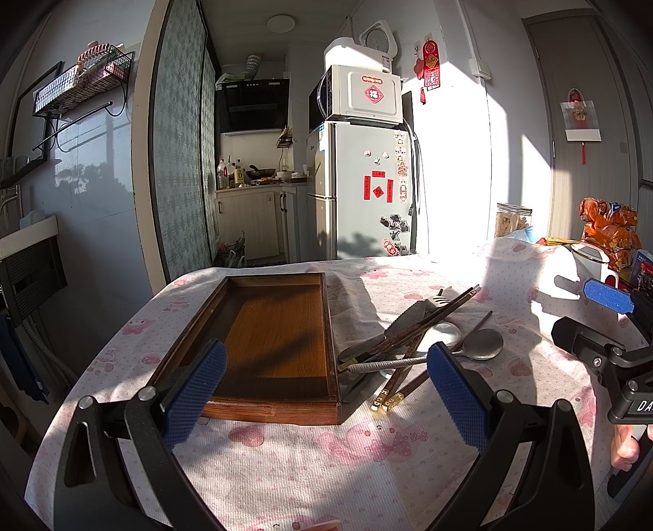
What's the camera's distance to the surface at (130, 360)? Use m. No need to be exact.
0.24

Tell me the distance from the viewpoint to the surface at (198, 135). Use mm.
1459

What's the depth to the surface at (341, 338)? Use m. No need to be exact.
0.30

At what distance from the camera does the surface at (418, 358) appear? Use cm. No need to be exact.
24

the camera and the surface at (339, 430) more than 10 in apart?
No

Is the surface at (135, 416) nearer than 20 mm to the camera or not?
No

